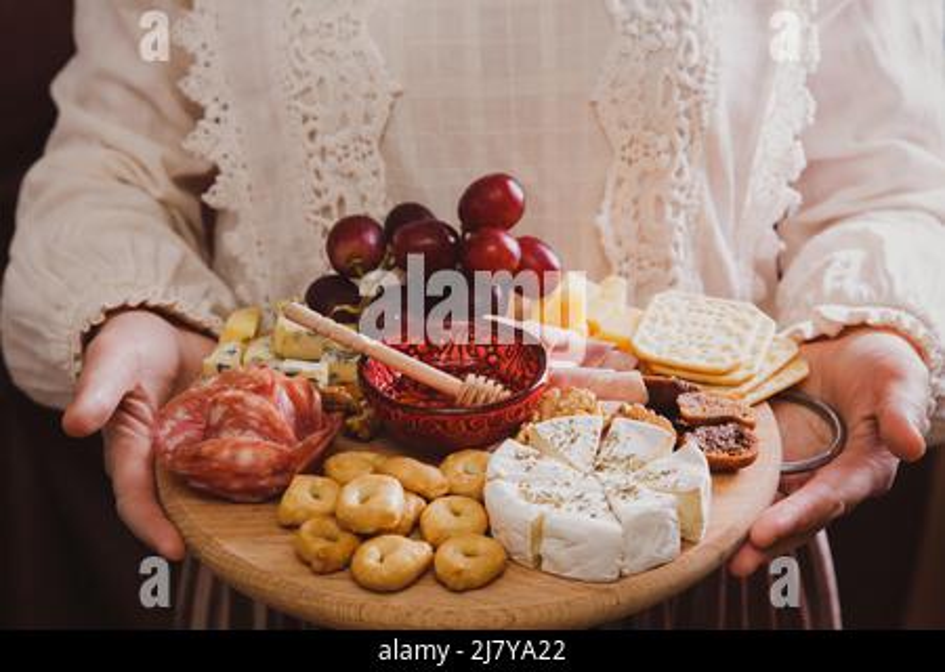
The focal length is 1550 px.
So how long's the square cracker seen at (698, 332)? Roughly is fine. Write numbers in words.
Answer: Seven centimetres
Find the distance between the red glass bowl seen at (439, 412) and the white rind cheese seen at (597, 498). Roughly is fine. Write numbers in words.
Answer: Nine centimetres
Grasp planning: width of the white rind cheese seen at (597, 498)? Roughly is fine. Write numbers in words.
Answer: Eleven centimetres
